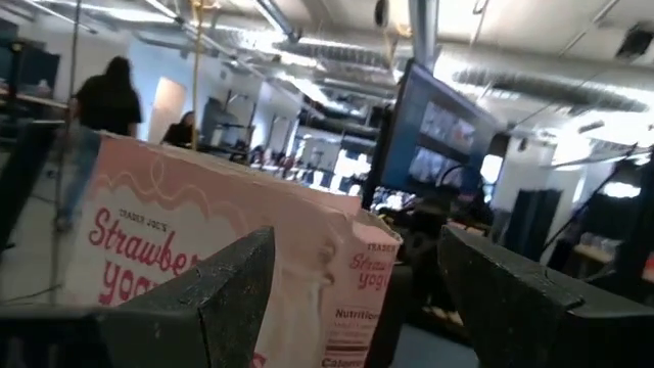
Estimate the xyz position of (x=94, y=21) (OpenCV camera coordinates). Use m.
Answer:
(-3.562, -2.497, 4.949)

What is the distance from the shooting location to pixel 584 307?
57 millimetres

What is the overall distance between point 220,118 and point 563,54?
157.18 inches

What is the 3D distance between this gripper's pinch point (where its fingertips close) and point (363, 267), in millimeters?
36

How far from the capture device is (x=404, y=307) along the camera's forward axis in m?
0.499

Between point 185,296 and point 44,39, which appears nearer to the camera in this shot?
point 185,296

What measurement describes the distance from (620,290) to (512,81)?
12.720 ft

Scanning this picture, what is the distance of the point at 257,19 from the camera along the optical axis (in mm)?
4491

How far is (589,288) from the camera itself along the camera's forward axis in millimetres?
65

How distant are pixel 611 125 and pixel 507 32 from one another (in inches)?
82.09

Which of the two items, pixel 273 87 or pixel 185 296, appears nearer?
pixel 185 296

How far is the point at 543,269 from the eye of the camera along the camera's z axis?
0.073 meters

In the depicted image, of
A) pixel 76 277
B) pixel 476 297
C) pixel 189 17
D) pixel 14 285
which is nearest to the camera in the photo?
pixel 476 297

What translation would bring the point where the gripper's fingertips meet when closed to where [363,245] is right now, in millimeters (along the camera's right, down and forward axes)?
(4, 6, 30)

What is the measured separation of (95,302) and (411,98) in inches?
39.28

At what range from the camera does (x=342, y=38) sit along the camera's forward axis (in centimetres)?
428.4

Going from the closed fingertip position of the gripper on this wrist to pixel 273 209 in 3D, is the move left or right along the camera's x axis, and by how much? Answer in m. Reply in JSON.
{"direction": "left", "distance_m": 0.036}

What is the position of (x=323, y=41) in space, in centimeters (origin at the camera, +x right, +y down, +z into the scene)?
(-8.5, -191.2, 433.4)

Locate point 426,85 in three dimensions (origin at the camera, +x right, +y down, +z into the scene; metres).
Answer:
(0.318, -0.334, 1.084)

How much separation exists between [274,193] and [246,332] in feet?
0.257

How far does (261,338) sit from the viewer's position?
0.498 feet

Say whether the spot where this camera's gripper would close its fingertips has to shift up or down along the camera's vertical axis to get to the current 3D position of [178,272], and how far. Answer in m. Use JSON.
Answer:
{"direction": "down", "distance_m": 0.027}

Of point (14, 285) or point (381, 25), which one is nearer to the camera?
point (14, 285)

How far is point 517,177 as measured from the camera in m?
4.687

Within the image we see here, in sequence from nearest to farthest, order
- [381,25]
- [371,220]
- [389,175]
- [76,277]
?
[371,220]
[76,277]
[389,175]
[381,25]

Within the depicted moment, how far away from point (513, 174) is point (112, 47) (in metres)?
6.258

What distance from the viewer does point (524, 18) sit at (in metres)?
3.296
